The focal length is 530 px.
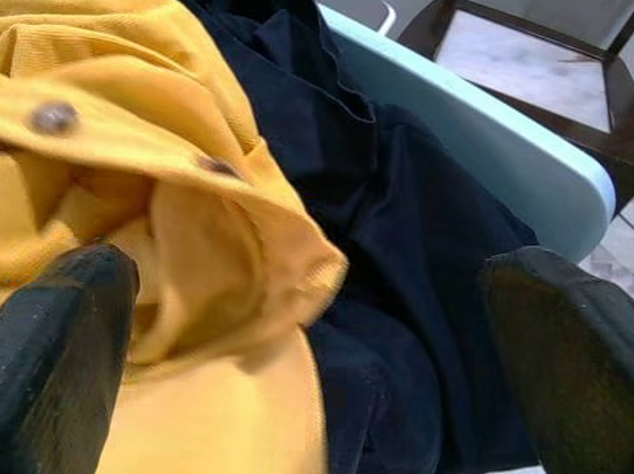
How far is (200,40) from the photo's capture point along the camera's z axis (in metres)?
0.198

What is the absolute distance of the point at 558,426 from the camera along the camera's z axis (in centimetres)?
7.9

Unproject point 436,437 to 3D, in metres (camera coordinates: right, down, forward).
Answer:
(0.051, 0.087, 0.229)

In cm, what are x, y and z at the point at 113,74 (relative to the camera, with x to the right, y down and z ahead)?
(-5.8, -4.6, 15.2)

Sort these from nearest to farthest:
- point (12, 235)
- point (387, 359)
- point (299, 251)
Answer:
point (12, 235)
point (299, 251)
point (387, 359)

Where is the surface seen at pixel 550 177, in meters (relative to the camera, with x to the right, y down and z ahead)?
(0.131, -0.033, 0.305)

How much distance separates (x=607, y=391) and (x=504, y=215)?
207mm

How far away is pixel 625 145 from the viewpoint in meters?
0.799

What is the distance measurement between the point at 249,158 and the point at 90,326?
4.53 inches

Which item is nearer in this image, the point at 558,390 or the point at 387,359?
the point at 558,390

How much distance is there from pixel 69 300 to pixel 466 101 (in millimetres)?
286

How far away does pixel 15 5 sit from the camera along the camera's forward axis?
200mm

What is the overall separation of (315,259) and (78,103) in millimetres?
79

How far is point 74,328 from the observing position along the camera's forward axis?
6.8 cm

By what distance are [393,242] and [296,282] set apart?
0.089 metres

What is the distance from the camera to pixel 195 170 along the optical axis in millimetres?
127

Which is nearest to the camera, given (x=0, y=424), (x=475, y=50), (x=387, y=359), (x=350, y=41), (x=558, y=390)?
(x=0, y=424)

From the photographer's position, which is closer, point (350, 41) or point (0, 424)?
point (0, 424)

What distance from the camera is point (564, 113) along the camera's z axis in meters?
0.826

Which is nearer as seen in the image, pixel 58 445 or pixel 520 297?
pixel 58 445

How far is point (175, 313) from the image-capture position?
169 mm

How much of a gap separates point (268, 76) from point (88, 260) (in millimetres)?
178

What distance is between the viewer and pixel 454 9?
1.001 meters
